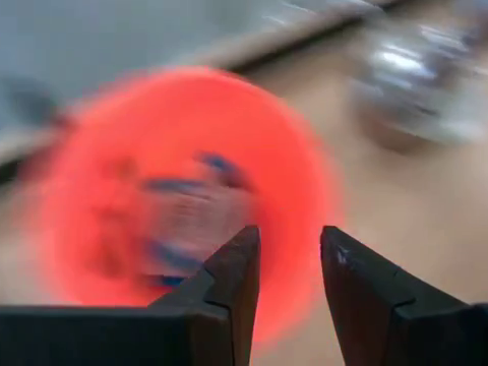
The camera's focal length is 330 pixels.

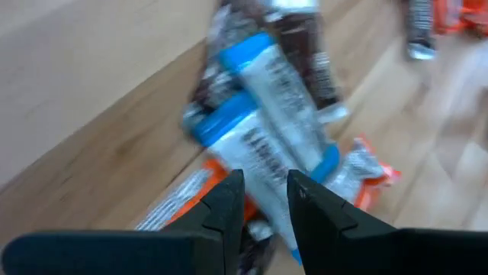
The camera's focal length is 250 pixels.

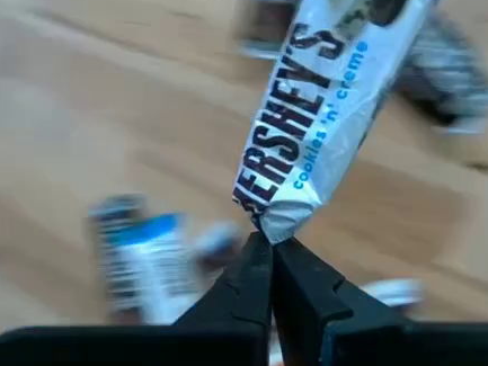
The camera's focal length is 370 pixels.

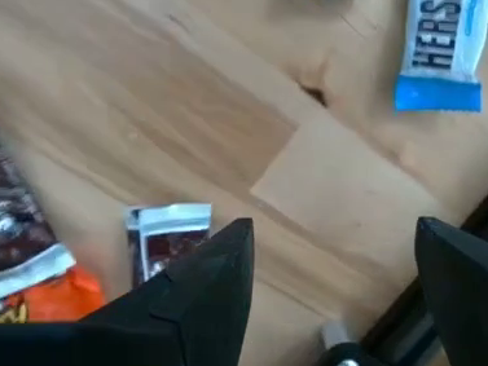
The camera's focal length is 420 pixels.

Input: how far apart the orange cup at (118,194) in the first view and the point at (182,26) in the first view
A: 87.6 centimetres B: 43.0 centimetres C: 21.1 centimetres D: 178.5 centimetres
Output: C
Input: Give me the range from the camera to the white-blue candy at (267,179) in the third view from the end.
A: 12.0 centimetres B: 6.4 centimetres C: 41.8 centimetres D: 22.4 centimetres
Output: A
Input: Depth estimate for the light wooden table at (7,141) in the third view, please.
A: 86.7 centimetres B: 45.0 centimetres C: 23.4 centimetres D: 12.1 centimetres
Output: C
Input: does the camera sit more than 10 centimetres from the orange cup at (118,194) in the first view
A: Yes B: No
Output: A
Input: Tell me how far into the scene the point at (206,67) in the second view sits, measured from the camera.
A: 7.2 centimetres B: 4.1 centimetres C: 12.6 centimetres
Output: C
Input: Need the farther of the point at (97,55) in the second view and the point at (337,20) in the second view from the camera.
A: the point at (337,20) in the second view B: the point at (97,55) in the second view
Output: A
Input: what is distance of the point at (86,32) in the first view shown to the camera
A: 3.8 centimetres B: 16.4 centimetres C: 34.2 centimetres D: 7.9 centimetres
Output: C
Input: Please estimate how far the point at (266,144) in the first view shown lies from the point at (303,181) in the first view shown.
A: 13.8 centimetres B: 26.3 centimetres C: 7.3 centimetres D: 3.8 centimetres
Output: D
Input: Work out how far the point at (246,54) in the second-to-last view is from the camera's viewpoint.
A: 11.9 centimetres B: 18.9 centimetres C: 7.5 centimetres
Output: B
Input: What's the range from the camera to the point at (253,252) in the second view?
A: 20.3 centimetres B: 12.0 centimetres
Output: B
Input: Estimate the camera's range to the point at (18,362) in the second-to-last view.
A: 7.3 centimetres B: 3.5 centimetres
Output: B
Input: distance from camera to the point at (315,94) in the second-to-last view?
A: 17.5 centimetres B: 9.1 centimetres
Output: B
